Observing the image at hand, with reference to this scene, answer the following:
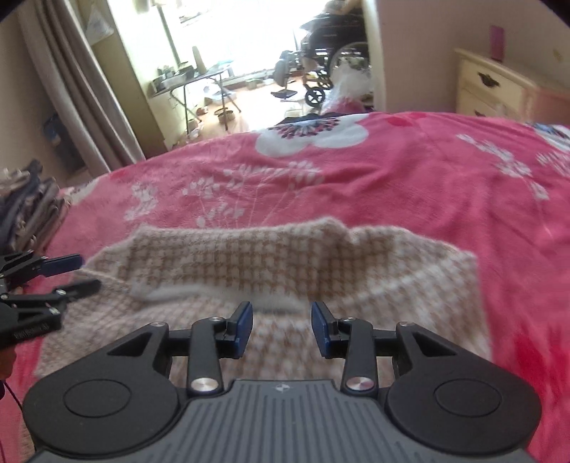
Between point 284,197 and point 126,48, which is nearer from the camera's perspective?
point 284,197

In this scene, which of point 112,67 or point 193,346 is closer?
point 193,346

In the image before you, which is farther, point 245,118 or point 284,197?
point 245,118

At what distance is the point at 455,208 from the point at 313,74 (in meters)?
1.821

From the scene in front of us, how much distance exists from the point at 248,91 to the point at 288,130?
246.7cm

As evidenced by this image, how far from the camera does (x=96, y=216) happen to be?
432 millimetres

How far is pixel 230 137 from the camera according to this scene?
0.491m

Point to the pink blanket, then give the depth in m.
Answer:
[409, 171], 0.323 m

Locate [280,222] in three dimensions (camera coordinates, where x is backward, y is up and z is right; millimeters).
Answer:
(-312, 29, -5)

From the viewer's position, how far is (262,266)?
250mm

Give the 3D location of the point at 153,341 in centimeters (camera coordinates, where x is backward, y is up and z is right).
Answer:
(-6.9, -2.8, -3.9)

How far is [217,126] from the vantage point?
6.456 feet

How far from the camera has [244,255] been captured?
259 millimetres

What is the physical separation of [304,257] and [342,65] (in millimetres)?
1625

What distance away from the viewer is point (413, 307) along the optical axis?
0.187m

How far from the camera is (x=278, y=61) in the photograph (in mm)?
1697

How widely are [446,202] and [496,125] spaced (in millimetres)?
318

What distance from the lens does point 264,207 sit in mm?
333
